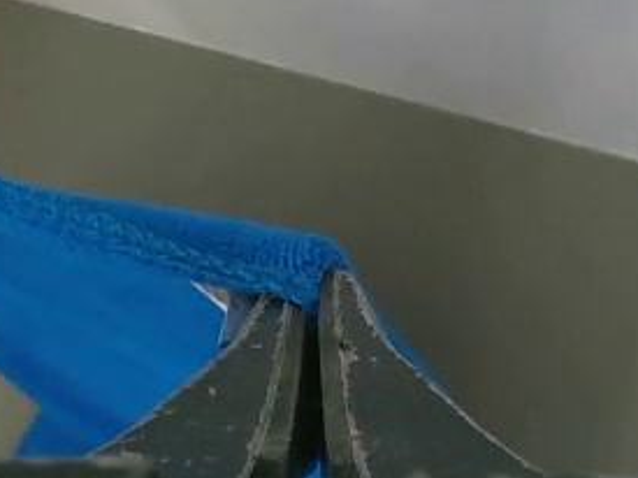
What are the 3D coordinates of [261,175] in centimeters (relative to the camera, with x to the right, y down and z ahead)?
(-3.0, -3.4, 48.2)

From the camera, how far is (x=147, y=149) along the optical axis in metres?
0.507

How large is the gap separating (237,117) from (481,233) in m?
0.152

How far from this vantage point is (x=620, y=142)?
42.7 centimetres

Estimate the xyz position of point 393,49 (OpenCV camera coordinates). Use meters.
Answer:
(0.036, -0.093, 0.439)

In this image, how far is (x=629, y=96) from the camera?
39.1cm

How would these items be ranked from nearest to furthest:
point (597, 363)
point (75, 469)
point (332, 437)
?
1. point (75, 469)
2. point (332, 437)
3. point (597, 363)

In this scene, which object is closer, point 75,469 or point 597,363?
point 75,469

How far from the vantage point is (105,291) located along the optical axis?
0.593 feet

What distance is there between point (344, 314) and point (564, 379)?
0.304 metres

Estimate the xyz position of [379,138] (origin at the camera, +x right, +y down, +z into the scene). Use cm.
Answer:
(3.2, -5.3, 47.2)

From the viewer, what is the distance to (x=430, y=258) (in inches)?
17.36

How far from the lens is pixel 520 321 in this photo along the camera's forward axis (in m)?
0.419

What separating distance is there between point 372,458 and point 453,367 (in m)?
0.347

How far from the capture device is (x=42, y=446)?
0.453 metres

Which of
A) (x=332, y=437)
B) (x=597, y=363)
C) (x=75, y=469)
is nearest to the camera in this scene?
(x=75, y=469)

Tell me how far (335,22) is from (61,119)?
0.187 meters

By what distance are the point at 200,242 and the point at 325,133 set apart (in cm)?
32.8

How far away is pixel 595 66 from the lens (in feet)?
1.250

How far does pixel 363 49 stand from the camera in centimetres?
45.1

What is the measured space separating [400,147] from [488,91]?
0.185 feet

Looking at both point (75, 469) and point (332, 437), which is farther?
point (332, 437)
